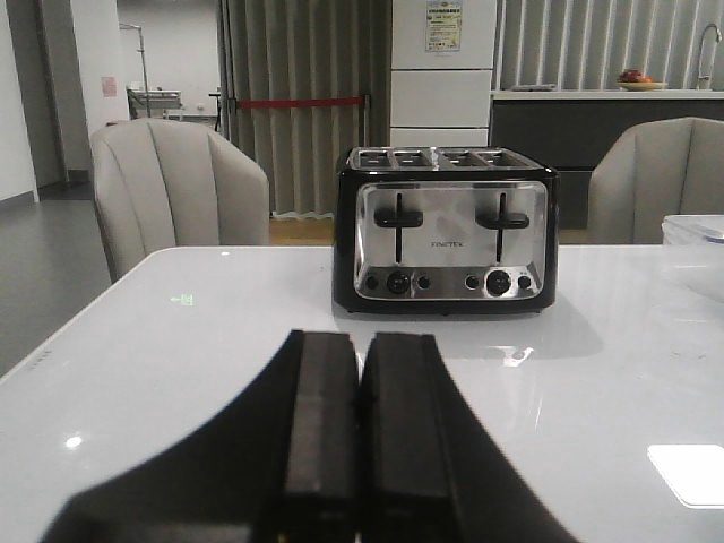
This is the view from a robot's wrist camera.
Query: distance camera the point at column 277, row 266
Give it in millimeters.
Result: The depth is 848 millimeters.
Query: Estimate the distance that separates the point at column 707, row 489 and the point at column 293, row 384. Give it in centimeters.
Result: It's about 40.5 centimeters.
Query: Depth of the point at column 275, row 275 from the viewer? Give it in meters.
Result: Depth: 0.809 meters.
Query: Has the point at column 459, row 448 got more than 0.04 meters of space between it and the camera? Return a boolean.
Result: true
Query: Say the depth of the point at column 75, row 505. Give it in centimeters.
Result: The depth is 6.2 centimeters.
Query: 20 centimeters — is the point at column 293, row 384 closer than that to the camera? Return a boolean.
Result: true
